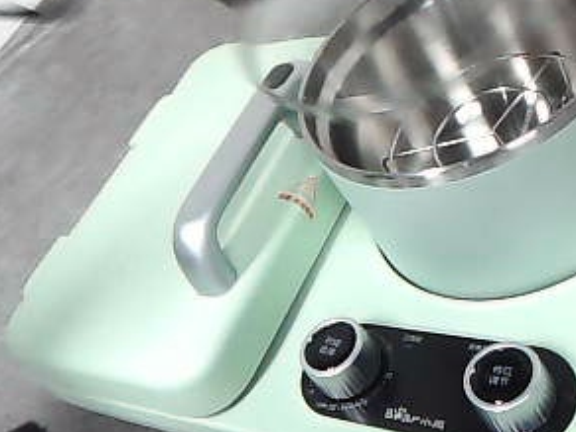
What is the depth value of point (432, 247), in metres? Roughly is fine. 0.39 m or so.
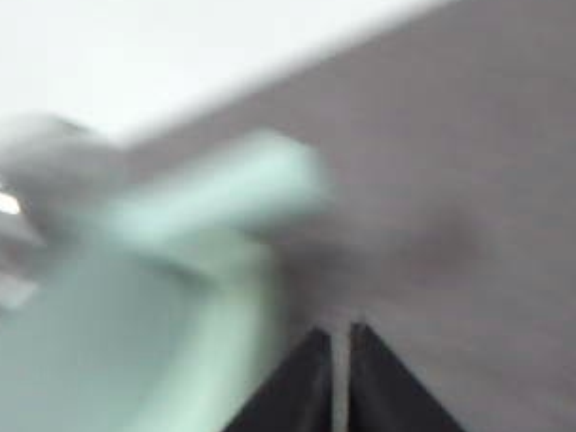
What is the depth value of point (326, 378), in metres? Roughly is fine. 0.11 m or so.
